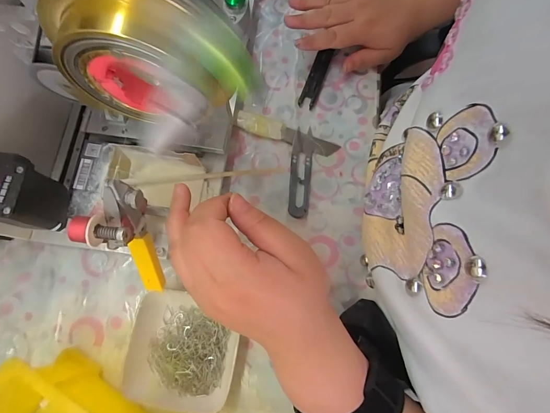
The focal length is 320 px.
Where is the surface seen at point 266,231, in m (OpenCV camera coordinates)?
(-0.005, 0.015, 0.192)

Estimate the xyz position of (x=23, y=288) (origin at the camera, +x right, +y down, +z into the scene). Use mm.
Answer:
(-251, 82, 312)

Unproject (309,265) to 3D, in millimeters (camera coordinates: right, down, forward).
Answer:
(21, 35, 189)

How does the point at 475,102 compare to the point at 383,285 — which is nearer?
the point at 475,102

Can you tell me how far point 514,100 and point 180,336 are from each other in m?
0.314

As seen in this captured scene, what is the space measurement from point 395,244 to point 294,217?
0.106m

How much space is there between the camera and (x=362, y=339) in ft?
0.853

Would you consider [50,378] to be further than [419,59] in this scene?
No

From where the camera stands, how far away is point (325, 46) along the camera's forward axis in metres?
0.349

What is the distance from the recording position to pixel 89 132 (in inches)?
12.16

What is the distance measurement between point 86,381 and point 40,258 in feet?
0.446

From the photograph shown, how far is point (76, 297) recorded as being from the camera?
0.314 metres

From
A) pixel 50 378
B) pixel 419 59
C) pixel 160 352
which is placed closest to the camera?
pixel 50 378

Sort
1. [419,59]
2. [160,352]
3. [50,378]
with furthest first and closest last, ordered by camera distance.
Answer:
[419,59]
[160,352]
[50,378]

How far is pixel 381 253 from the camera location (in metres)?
0.258

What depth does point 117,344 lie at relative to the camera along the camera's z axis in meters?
0.299

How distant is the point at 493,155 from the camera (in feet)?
0.671

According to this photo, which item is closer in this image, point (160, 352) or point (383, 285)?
point (383, 285)

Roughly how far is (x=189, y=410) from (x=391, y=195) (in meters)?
0.259

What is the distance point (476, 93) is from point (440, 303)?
138 mm

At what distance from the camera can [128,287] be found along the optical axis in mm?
314

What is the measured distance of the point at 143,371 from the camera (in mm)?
284

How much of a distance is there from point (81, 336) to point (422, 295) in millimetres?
306
